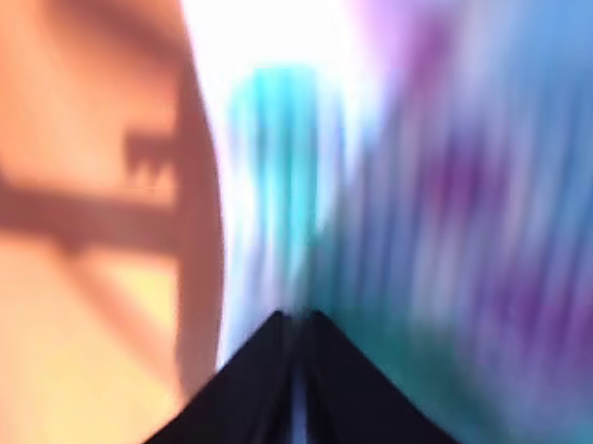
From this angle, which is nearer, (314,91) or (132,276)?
(314,91)

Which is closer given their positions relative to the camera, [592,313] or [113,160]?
[592,313]

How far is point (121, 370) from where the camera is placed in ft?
0.507

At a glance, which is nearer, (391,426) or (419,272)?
(391,426)

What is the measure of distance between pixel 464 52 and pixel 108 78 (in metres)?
0.060

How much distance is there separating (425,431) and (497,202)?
1.54 inches

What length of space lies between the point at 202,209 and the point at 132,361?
0.107 ft

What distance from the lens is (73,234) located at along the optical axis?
0.492 feet

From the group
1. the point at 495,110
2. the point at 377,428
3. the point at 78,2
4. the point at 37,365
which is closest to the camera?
the point at 377,428

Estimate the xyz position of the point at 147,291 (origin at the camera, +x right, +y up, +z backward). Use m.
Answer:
(-0.026, -0.012, -0.149)

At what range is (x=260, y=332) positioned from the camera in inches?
4.78

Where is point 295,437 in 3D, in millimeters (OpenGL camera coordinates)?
(0, -30, -122)

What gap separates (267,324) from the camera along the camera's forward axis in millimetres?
125

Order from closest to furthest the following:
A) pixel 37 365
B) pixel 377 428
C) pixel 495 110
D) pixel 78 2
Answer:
pixel 377 428 < pixel 495 110 < pixel 78 2 < pixel 37 365

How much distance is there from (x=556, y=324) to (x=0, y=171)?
9.7 cm

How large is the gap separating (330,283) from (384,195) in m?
0.016

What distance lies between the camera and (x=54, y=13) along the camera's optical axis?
5.51 inches

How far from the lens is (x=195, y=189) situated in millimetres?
141

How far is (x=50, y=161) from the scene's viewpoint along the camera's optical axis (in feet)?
0.483

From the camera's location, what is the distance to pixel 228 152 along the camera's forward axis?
0.132 meters

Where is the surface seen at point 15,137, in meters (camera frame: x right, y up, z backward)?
(-0.050, 0.015, -0.148)

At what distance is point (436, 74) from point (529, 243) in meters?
0.027

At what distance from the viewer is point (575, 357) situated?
0.404 ft
